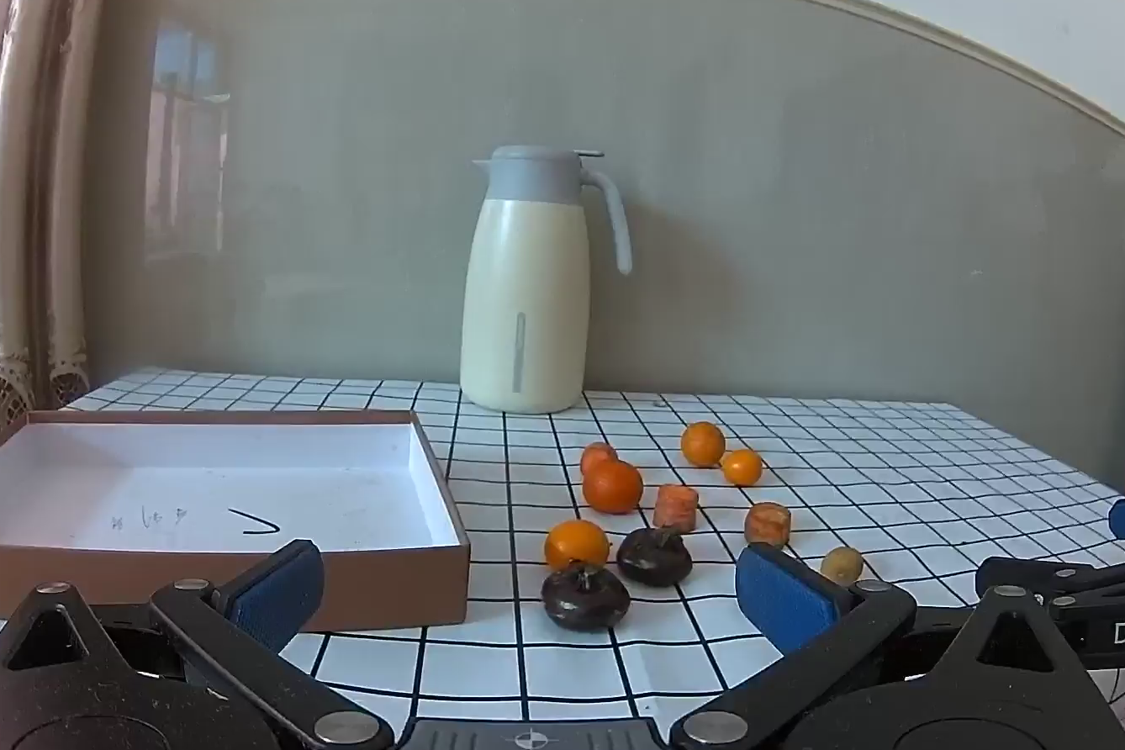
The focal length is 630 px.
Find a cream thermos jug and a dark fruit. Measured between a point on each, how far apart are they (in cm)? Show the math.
Cream thermos jug: pixel (525, 313), depth ≈ 62.6 cm
Dark fruit: pixel (651, 556), depth ≈ 35.4 cm
Difference in the image plane ≈ 19.1 cm
Depth difference = 62.6 − 35.4 = 27.2 cm
Total distance = √(difference in the image plane² + depth difference²) = √(19.1² + 27.2²) = 33.2 cm
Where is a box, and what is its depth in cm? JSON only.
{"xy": [118, 506], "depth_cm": 36.6}
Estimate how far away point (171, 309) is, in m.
0.727
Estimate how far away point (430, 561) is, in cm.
29.4
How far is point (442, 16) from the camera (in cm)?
66.3
